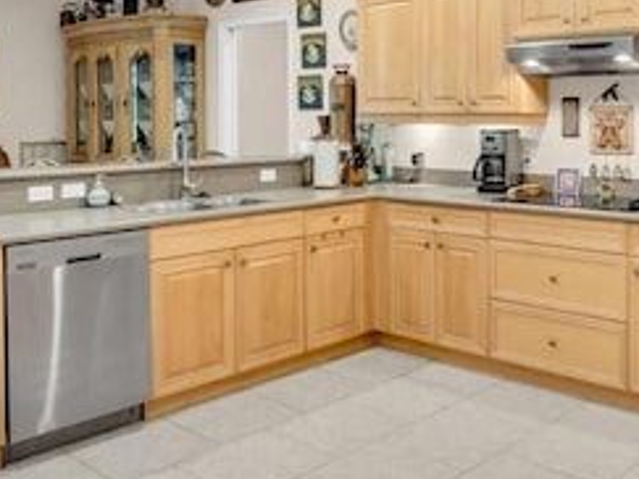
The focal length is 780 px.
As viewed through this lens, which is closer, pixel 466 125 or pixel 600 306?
pixel 600 306

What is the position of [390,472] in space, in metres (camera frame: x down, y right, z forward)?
(0.85, 0.28, 3.09)

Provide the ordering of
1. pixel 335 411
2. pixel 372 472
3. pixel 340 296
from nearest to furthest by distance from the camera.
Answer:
pixel 372 472 < pixel 335 411 < pixel 340 296

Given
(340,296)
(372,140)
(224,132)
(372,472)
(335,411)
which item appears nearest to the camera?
(372,472)

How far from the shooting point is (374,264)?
455cm

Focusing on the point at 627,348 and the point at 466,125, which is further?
the point at 466,125

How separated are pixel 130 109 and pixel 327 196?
325cm

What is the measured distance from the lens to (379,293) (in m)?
4.56

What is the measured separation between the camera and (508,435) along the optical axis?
11.1 feet

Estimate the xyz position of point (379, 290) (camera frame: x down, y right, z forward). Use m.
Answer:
(0.27, 0.37, 4.55)

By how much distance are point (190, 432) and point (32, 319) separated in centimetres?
83

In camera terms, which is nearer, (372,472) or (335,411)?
(372,472)

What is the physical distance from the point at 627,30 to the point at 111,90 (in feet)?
16.5

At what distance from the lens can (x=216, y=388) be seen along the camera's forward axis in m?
3.98

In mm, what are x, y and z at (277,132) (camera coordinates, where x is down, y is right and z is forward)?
(-940, -340, 6694)

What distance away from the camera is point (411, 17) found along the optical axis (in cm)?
452

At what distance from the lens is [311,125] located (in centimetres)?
578

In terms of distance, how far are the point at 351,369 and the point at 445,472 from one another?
1272 millimetres

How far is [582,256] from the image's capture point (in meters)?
3.59

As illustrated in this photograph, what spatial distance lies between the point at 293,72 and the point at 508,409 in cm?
318

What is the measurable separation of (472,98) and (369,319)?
140cm

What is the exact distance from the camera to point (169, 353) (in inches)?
147

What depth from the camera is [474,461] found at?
315 centimetres
